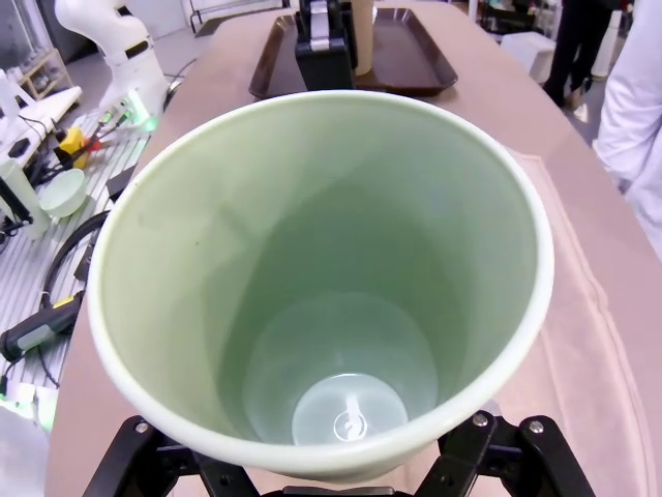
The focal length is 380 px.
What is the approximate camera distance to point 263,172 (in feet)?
0.392

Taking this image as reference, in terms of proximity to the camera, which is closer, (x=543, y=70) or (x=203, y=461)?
(x=203, y=461)

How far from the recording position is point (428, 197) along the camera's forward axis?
0.113m

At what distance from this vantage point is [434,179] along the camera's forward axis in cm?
10.8

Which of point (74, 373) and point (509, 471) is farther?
point (74, 373)

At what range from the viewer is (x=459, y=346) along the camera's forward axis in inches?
4.59

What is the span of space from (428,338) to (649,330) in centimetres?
26.0

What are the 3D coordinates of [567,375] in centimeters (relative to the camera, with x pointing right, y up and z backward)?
(16.9, -8.6, -22.8)

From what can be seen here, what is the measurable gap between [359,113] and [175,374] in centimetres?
9.3

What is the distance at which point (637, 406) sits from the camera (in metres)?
0.207

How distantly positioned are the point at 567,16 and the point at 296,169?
2.391 metres

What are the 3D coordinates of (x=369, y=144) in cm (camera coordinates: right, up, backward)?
(1.1, 3.5, -11.4)

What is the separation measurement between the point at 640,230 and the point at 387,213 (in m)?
0.359

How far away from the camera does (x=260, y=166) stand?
11.8cm

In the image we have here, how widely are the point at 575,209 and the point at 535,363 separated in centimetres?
18.8

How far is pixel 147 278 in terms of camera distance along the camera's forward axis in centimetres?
9.5

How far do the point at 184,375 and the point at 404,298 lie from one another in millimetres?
88

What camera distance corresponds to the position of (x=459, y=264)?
113mm

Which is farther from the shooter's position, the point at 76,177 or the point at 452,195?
the point at 76,177

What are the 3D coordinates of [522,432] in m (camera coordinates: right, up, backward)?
(0.050, -0.047, -0.084)

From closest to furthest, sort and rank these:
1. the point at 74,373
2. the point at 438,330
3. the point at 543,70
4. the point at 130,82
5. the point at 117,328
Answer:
the point at 117,328, the point at 438,330, the point at 74,373, the point at 130,82, the point at 543,70

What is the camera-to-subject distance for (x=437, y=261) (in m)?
0.123

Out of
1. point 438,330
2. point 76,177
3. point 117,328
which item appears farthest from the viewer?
point 76,177
